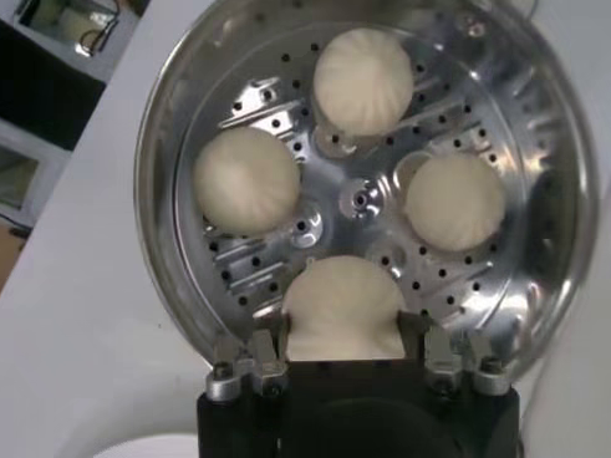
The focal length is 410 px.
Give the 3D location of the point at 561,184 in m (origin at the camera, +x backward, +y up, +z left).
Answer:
(-0.278, 0.031, -0.182)

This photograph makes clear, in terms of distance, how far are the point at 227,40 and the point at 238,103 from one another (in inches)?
1.72

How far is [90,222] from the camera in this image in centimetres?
45.2

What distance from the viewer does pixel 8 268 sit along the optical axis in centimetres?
113.2

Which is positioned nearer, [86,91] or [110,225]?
[110,225]

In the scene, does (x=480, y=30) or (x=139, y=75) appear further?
(x=139, y=75)

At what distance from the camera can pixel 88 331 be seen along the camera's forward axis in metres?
0.446

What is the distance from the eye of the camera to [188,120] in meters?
0.279

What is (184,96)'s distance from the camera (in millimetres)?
268

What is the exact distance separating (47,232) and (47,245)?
0.014 meters

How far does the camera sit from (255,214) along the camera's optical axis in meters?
0.271

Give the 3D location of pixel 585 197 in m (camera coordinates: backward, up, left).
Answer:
(-0.267, 0.022, -0.192)

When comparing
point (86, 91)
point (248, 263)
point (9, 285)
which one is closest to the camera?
point (248, 263)

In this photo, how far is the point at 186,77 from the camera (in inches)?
10.27

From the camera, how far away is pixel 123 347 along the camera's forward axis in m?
0.447

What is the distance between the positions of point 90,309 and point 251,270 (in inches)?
9.66

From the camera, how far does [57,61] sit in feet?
2.886

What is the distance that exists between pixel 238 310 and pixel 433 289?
0.144 metres

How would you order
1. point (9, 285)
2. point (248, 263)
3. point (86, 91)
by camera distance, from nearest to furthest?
point (248, 263), point (9, 285), point (86, 91)

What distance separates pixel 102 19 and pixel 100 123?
735mm

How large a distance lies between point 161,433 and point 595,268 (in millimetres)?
542

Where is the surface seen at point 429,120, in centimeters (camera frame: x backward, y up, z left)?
(-30.6, 8.2, -9.5)

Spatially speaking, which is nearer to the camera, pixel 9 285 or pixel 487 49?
pixel 487 49
